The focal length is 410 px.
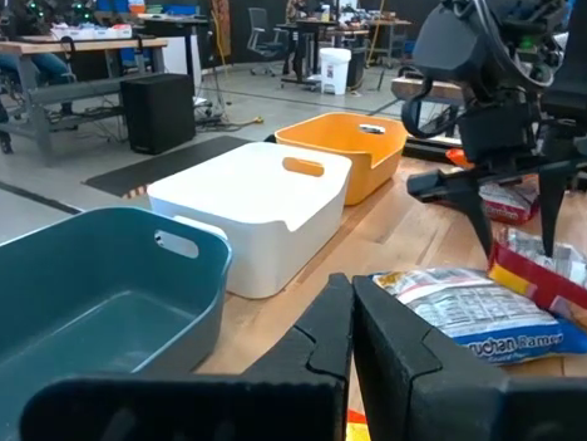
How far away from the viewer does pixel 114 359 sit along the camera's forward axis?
0.977 feet

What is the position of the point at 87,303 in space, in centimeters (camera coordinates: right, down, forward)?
(-16.9, 6.8, 34.3)

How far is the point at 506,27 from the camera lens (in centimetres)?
33.8

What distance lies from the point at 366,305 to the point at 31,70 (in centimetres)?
363.8

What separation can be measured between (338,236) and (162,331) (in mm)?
221

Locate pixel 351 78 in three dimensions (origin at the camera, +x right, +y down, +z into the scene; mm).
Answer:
(813, -1960, 5591)

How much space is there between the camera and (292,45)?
5.861 metres

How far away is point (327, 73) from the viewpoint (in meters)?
5.561

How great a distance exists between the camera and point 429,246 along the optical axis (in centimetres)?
44.9

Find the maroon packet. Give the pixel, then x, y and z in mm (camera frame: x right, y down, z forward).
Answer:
(566, 282), at (208, 47, 296)

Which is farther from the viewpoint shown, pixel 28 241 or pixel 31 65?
pixel 31 65

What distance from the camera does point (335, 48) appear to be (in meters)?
5.550

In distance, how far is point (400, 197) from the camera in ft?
1.880

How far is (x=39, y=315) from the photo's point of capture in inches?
12.31

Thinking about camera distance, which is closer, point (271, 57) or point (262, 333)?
point (262, 333)

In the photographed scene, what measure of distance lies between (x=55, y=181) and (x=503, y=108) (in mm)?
3217

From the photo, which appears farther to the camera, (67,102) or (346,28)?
(346,28)

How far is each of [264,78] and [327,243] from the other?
247.82 inches
